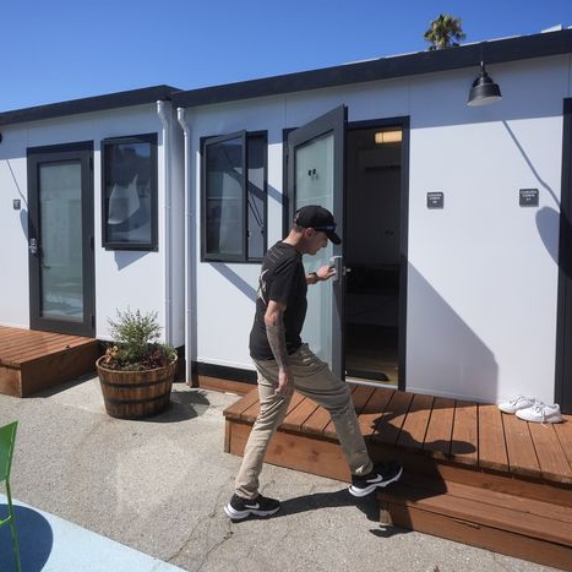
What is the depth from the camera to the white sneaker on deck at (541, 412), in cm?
290.6
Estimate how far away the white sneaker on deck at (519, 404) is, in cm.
303.8
